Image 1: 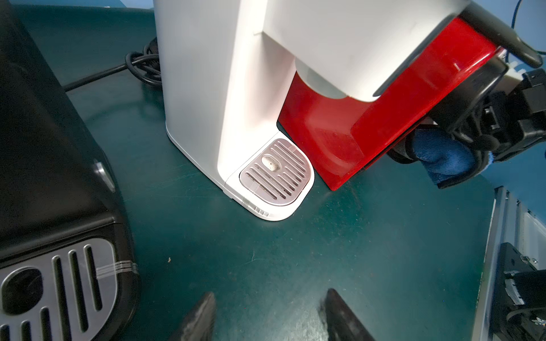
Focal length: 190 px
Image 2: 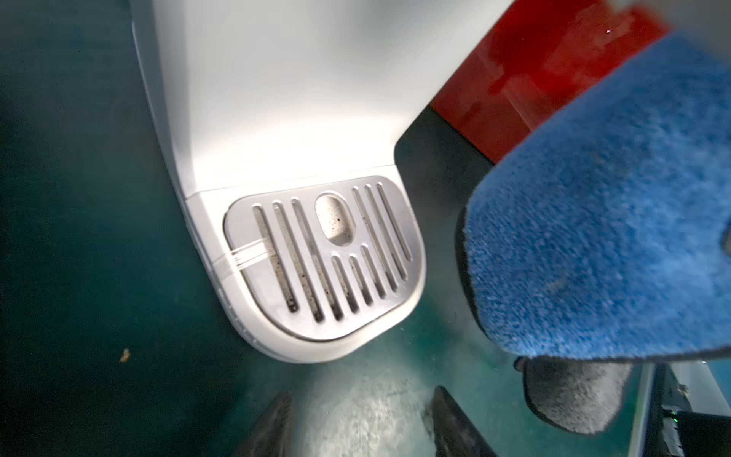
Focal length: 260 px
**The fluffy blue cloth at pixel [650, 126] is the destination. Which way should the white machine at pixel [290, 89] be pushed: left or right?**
right

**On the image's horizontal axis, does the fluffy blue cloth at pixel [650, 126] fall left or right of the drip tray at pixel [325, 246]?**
right

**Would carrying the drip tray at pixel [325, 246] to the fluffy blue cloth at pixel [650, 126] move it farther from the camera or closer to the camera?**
closer

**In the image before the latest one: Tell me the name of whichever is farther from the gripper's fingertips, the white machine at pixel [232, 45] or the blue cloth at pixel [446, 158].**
blue cloth

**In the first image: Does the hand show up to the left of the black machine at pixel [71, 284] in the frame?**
no

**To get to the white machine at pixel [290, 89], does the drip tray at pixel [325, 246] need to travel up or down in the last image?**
up

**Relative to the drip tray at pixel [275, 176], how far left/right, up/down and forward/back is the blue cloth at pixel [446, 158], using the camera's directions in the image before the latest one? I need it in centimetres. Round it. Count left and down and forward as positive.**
-20, -2, +0

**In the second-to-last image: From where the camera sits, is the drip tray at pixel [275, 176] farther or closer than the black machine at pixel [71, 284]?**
farther

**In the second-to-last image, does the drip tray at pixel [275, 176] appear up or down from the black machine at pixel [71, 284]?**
up

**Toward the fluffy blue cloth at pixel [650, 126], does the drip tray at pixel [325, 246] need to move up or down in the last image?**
up

